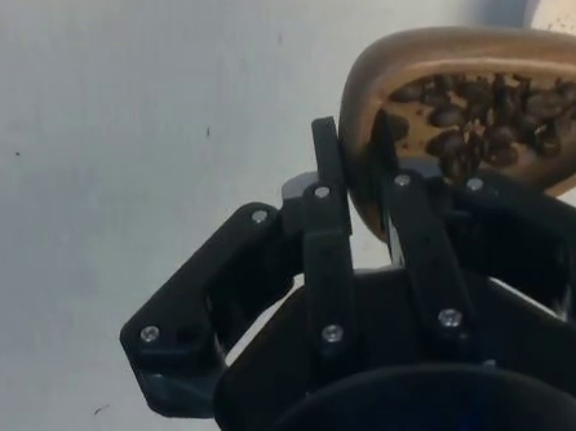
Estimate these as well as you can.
Based on this photo, what's the distance between the spot at pixel <8, 161> and the spot at pixel <83, 343>, in m? Answer: around 0.150 metres
The spot at pixel <131, 373> — depth, in m? Answer: around 0.575 metres
What's the range from the camera to the spot at pixel <83, 343>, in m? Answer: around 0.556 metres
Which is closer: the spot at pixel <113, 85>, the spot at pixel <22, 367>? Answer: the spot at pixel <113, 85>
